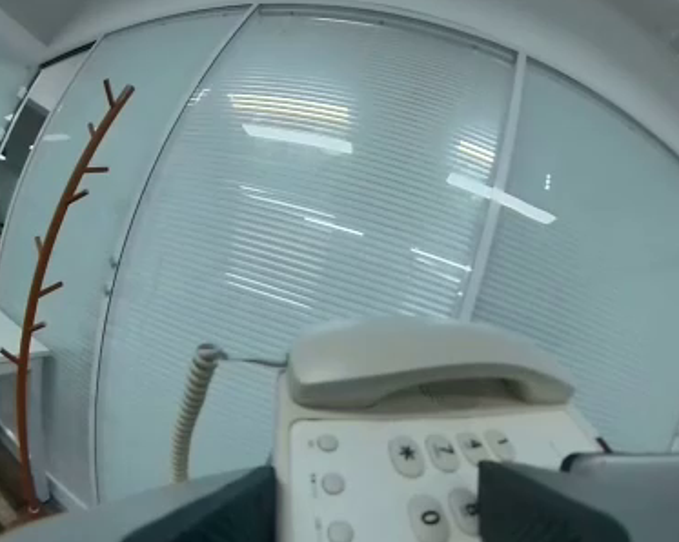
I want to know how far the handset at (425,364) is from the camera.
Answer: 0.101 m.
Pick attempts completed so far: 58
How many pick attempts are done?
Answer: 58 pick attempts have been completed so far.
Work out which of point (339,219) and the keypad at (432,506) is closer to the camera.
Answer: The keypad at (432,506).
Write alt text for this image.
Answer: A wrist-camera view of a pale corded phone in front of striped glass panels, with a brown coat stand to the left.
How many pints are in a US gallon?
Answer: There are 8 US pints in a US gallon.
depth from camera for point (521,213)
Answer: 0.785 m.
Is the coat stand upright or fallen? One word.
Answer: Upright
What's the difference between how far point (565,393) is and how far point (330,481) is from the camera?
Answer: 0.029 m.
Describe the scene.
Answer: A pale desk phone with a coiled cord sits in front of the camera, with dark gripper fingers at the bottom edge. Behind it are frosted or glass panels with horizontal stripes and bright light reflections. A brown coat stand with short pegs stands on the left.
